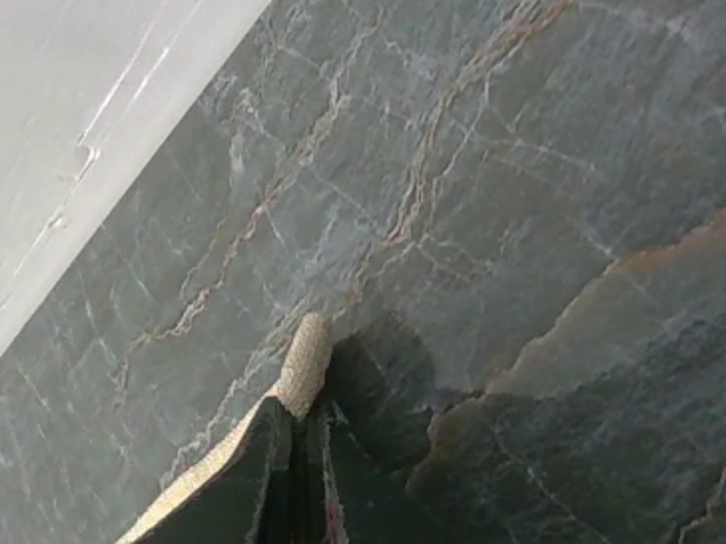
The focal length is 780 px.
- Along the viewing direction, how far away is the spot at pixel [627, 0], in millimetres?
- 114 mm
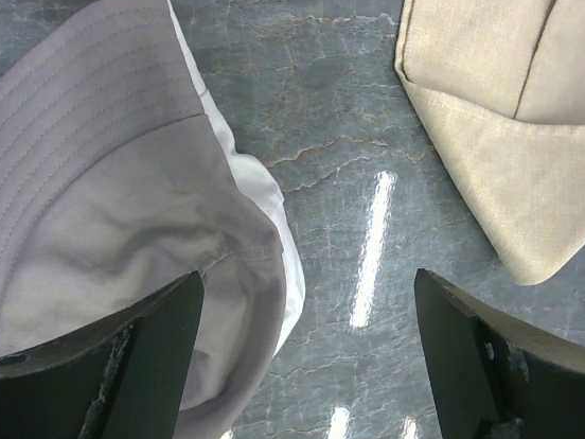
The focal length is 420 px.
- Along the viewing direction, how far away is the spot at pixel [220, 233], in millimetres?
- 225 mm
